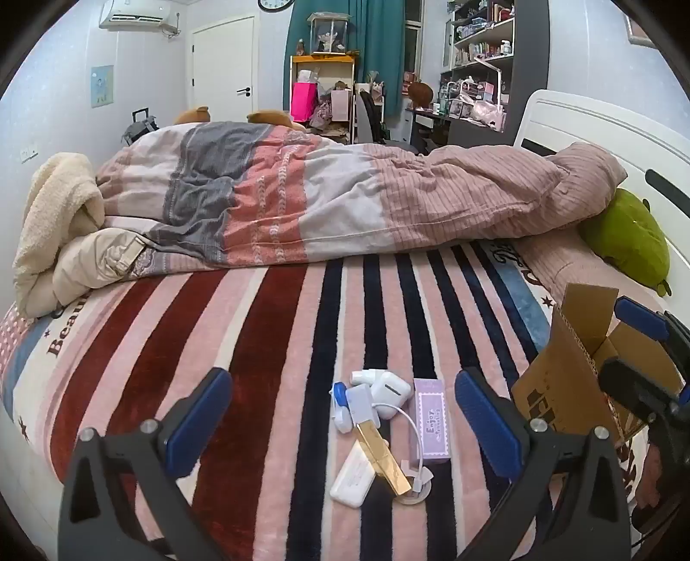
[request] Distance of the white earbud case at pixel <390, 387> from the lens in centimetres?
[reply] 27.8
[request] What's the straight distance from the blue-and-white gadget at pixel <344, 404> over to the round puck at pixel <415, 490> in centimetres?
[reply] 12.5
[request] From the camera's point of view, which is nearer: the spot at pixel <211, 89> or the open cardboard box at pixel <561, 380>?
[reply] open cardboard box at pixel <561, 380>
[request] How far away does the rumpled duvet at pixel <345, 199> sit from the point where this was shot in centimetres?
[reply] 47.5
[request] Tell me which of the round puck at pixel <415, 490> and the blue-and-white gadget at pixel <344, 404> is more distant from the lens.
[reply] blue-and-white gadget
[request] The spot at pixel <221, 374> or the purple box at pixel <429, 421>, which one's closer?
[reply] spot at pixel <221, 374>
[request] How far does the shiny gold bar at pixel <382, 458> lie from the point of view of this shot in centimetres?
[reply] 21.9
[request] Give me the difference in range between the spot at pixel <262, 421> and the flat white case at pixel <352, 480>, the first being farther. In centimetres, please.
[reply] 5.0
